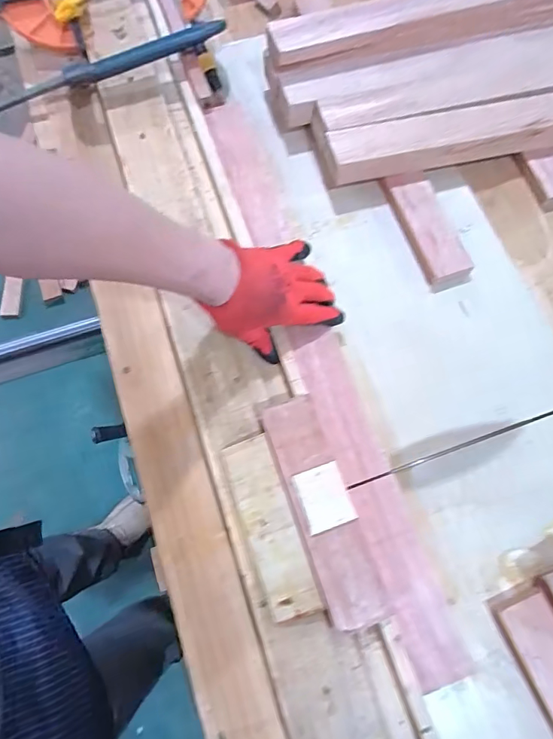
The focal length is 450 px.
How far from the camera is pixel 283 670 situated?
42.5 centimetres

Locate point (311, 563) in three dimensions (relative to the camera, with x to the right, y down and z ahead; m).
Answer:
(0.034, 0.185, 0.432)

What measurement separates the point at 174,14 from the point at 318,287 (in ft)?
1.73

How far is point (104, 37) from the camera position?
69.9 cm

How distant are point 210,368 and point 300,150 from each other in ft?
1.22

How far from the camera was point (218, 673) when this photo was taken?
1.513 ft

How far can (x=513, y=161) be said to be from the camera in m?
0.64

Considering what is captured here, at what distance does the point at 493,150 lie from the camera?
628 millimetres

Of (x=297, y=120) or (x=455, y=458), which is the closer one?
(x=455, y=458)

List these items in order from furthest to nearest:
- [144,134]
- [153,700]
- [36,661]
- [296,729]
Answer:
[153,700] > [144,134] > [36,661] > [296,729]

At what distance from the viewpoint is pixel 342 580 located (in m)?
0.42

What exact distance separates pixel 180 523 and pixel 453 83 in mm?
684

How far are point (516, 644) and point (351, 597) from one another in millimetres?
181

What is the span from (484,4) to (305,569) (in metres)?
0.79

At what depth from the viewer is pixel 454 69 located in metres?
0.64

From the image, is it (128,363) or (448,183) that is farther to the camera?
(448,183)

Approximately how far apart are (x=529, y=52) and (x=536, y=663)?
796 millimetres

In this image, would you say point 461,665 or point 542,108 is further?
point 542,108

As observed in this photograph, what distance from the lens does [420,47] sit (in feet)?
2.11

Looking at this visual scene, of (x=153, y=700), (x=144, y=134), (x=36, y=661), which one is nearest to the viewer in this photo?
(x=36, y=661)

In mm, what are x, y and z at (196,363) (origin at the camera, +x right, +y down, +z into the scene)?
(-91, -7, 517)

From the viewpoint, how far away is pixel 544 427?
534 mm

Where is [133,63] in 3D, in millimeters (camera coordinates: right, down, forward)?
(-195, -415, 616)
